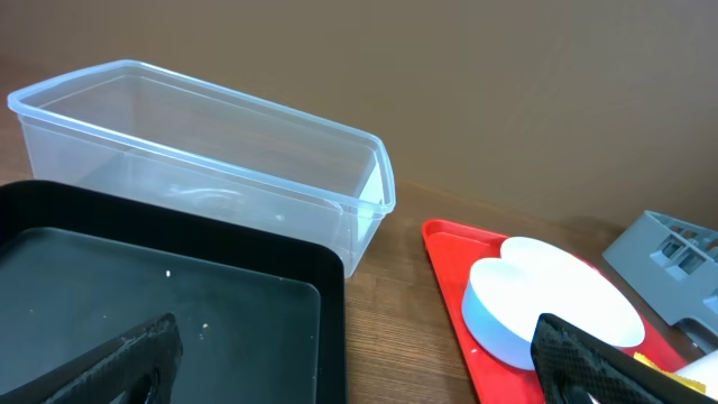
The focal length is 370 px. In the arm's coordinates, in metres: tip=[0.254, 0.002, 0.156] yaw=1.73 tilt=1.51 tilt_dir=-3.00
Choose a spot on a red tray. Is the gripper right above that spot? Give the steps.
Red tray: pixel (460, 242)
Going straight down, the gripper lands: below the image
Error right in the image ≈ 0.201 m
Error up in the image ≈ 0.343 m
Image right, in the arm's axes = (cos(yaw), sin(yaw)) = (cos(1.73), sin(1.73)) = (-0.159, 0.987)
Image up, in the arm's axes = (-sin(yaw), cos(yaw)) = (-0.987, -0.159)
Move = error right · image right + error up · image up = 0.201 · (-0.159, 0.987) + 0.343 · (-0.987, -0.159) = (-0.371, 0.144) m
Target = tip + move = (0.254, 0.002) + (-0.371, 0.144) = (-0.117, 0.146) m
Length of the move = √((-0.371)² + 0.144²) = 0.398 m
Lined up (within 0.02 m)? 0.398 ≥ 0.02, so no
